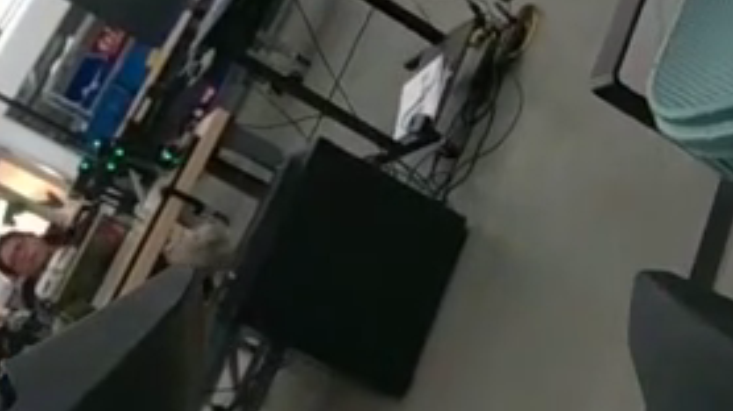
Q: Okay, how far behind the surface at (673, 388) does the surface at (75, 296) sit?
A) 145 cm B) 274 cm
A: B
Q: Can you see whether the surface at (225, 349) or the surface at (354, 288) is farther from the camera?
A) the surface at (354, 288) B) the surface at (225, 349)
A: B
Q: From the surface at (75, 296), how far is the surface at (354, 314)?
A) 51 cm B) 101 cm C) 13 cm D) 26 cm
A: B
